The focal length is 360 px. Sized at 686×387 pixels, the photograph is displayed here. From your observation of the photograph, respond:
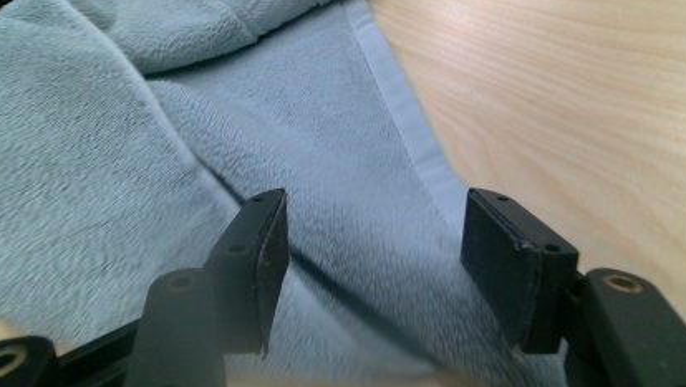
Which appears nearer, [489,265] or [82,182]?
[489,265]

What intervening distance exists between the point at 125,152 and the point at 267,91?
0.277 feet

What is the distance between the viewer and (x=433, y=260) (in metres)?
0.123

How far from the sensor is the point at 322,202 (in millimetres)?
159

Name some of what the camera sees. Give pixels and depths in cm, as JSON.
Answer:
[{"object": "towel", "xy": [118, 144], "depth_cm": 18.5}]

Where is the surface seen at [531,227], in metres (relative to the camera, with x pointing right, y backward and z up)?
(0.042, -0.080, -0.008)

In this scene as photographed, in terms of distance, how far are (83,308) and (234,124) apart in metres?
0.108

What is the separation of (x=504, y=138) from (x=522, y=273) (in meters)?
0.108

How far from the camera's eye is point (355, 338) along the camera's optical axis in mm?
114

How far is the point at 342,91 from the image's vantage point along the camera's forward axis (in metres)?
0.202

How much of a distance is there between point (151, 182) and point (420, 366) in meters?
0.148

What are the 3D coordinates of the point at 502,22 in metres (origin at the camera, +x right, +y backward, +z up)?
(0.093, -0.207, 0.100)

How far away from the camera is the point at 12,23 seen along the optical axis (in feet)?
0.692

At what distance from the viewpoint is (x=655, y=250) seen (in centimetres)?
12.8

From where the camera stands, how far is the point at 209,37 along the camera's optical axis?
0.234 m

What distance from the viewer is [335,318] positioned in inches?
4.77

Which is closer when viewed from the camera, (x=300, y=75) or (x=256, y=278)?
(x=256, y=278)

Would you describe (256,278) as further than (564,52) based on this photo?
No
